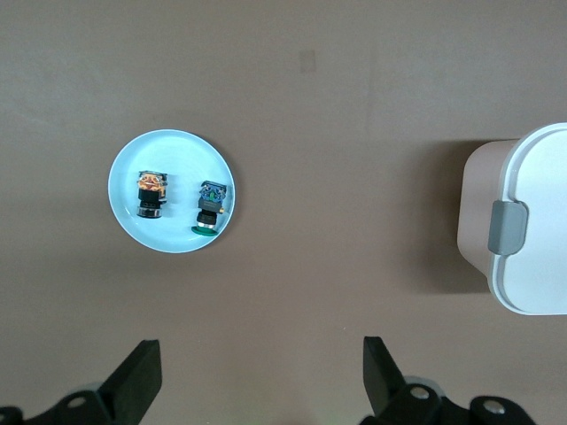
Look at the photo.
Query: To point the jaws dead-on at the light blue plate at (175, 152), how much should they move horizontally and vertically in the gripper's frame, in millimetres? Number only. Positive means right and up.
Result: [-155, 126]
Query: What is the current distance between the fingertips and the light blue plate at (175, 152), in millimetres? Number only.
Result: 411
